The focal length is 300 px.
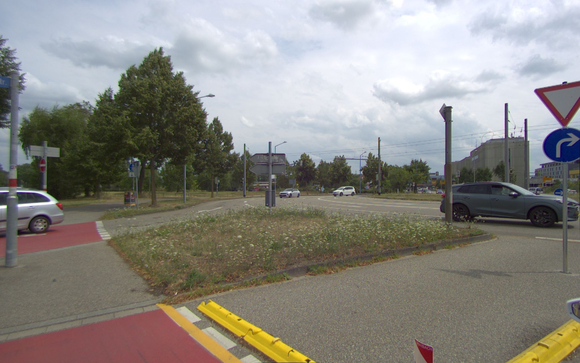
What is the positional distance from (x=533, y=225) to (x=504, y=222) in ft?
3.23

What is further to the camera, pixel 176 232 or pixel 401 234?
pixel 176 232

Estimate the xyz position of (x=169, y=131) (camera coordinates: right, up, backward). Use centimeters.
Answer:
(-868, 352, -2098)

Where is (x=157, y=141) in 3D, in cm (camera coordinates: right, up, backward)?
(-1132, 339, -2496)

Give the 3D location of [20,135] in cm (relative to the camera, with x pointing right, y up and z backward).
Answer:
(-2914, 502, -3192)

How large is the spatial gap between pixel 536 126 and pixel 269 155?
414 inches

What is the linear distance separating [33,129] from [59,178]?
5.37 m

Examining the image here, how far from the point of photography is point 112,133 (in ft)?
66.4

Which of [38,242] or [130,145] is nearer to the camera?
[38,242]

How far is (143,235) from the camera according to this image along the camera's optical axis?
8061 mm

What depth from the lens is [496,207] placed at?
1149 cm

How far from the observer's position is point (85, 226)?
1144 cm

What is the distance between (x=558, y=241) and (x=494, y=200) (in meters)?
4.13

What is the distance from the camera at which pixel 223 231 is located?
8590 millimetres

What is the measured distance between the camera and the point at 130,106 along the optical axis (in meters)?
20.3

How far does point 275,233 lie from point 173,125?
54.0 feet

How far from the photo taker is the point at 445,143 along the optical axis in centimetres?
920

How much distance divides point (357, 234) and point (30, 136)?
3853 centimetres

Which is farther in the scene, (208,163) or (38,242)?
(208,163)

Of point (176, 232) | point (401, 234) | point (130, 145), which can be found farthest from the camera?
point (130, 145)

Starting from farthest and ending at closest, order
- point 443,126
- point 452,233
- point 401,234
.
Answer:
point 443,126 → point 452,233 → point 401,234

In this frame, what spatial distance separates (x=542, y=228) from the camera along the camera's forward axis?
977cm

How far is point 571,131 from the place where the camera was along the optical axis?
511 cm
